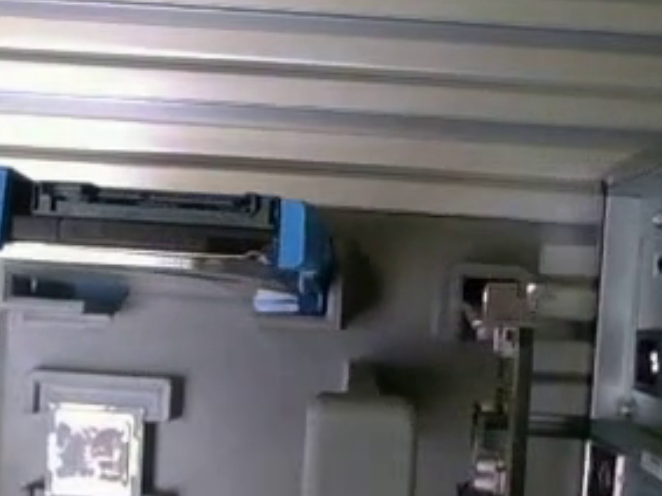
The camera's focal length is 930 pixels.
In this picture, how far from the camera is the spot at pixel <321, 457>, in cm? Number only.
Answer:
23.4
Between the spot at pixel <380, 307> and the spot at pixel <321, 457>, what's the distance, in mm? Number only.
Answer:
143
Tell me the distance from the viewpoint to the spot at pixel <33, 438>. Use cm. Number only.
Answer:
36.7
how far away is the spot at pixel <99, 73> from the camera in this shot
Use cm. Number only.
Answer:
38.9
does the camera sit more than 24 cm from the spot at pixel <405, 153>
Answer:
yes
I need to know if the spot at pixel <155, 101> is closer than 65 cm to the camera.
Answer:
yes
